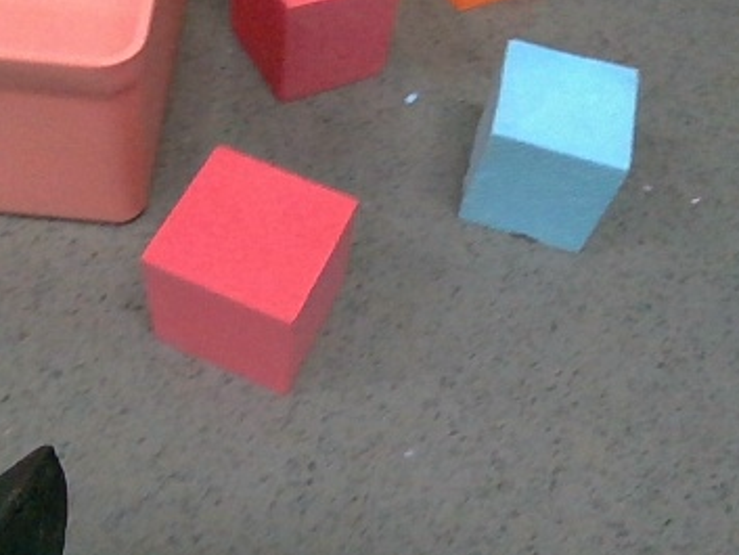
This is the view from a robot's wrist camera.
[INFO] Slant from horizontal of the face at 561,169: 90°
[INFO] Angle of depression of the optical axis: 54°
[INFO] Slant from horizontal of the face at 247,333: 89°
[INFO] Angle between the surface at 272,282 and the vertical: 88°
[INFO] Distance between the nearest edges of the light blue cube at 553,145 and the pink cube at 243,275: 0.07 meters
